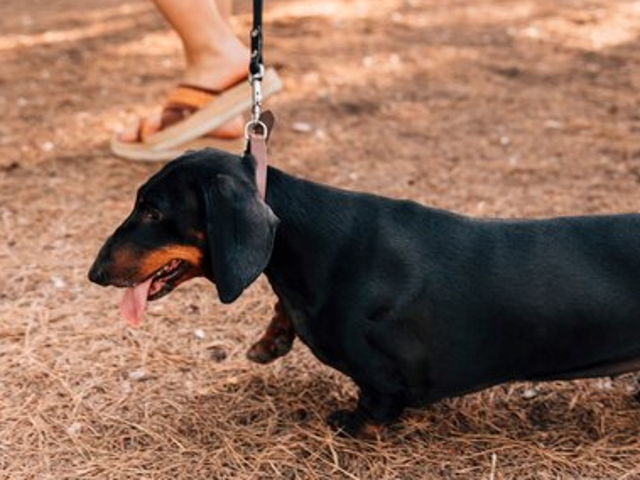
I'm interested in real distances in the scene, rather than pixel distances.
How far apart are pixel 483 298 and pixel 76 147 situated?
301 centimetres

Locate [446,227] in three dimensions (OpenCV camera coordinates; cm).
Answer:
(39, -4, 269)

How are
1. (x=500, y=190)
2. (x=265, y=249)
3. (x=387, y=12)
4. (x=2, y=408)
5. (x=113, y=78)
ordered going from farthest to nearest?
(x=387, y=12) > (x=113, y=78) > (x=500, y=190) > (x=2, y=408) > (x=265, y=249)

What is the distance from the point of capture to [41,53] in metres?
6.37

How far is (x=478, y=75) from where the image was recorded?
5962 millimetres

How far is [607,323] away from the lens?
8.55ft

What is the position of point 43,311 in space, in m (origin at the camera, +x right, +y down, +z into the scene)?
(-1.08, 0.28, 3.47)

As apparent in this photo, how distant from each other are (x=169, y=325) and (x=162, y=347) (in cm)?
15

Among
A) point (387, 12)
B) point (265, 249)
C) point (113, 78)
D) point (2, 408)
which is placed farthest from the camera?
point (387, 12)

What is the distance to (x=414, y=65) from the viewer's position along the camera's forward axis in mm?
6072

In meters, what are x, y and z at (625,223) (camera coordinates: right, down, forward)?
(0.92, -0.05, 2.66)

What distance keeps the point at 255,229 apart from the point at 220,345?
1.05 m

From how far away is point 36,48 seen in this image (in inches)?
256

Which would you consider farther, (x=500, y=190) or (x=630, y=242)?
(x=500, y=190)

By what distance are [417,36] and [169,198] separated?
14.8 feet

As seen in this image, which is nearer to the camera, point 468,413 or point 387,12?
point 468,413

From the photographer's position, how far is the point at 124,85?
18.8 ft

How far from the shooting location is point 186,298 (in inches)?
141

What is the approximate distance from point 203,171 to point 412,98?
336 cm

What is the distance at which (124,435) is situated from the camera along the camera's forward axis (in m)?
2.82

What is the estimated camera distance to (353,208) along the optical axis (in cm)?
265

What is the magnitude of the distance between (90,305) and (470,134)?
8.36 ft
